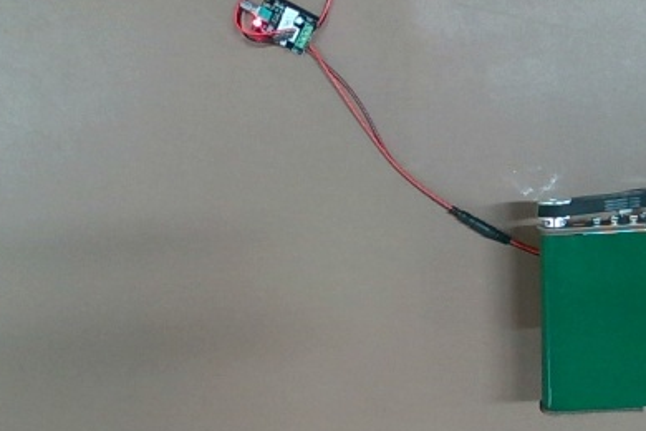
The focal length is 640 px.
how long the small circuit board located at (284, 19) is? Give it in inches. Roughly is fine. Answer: Approximately 2 in.
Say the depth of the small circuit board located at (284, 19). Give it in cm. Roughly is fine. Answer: Approximately 54 cm.
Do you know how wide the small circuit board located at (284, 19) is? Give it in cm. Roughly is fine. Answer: Approximately 4 cm.
